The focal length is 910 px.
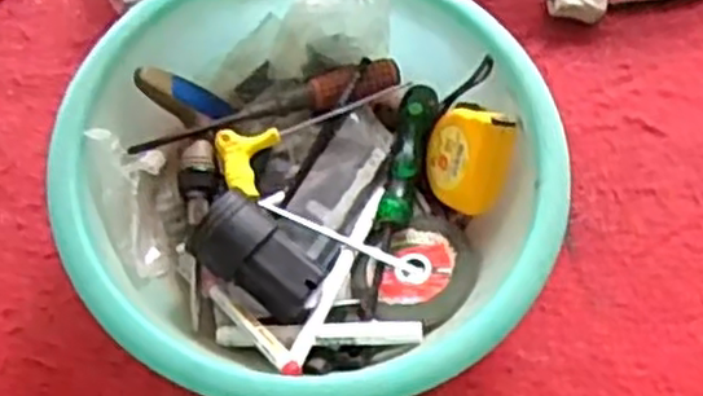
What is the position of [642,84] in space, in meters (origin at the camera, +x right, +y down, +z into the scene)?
(0.231, -0.090, 0.738)

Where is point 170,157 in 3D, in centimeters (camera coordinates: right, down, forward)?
(-13.3, -3.0, 66.3)

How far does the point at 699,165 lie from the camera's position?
706 millimetres

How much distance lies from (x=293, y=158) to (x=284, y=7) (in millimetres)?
110

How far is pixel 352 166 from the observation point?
0.65 metres

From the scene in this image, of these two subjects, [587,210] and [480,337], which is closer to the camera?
[480,337]

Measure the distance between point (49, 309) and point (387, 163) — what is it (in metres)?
0.26

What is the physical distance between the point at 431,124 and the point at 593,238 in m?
0.15

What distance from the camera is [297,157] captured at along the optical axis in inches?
25.90

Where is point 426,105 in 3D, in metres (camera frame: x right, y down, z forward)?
(0.054, -0.067, 0.664)

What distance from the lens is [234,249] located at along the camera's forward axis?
58.1 centimetres

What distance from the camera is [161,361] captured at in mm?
510

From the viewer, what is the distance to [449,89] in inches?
26.15

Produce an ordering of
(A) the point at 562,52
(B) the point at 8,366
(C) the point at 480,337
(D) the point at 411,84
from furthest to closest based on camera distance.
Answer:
1. (A) the point at 562,52
2. (D) the point at 411,84
3. (B) the point at 8,366
4. (C) the point at 480,337

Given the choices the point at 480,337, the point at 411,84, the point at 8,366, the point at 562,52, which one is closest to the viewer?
the point at 480,337

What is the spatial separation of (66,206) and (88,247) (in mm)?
31

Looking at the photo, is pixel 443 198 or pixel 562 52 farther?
pixel 562 52

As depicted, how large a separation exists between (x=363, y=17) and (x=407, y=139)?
3.64 inches

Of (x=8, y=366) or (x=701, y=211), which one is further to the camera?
(x=701, y=211)

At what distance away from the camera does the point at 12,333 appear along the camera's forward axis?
0.62 m

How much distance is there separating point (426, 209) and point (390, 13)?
14.4 cm

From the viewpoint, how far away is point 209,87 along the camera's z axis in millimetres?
685

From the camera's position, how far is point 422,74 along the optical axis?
2.211ft
